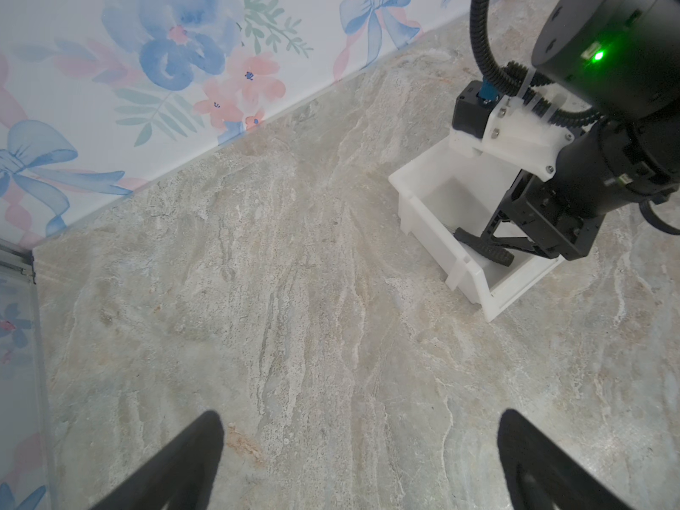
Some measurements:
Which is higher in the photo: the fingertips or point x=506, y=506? the fingertips
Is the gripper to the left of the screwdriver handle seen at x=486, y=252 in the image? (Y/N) Y
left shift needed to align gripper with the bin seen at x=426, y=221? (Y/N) N
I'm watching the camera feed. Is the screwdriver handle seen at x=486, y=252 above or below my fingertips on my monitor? above
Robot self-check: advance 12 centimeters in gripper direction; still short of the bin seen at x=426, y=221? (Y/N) Y
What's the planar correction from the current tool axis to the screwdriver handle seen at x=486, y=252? right: 150 millimeters; down: 65 millimeters
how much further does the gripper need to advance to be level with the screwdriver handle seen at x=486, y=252 about 249 millimeters
